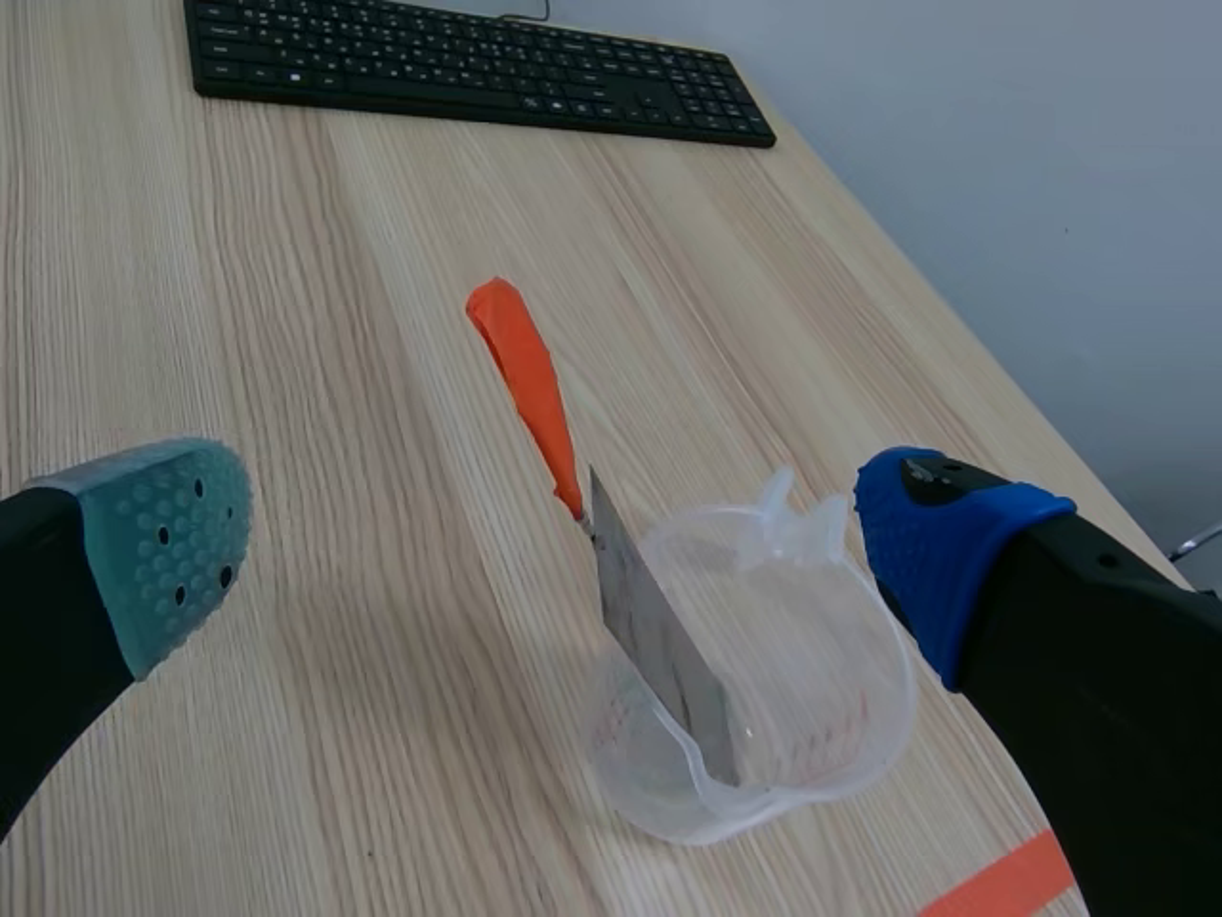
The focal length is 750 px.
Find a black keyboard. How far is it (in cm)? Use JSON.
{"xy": [371, 56], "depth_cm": 47.2}
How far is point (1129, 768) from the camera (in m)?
0.068
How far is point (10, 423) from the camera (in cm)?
27.2
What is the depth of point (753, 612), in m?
0.326
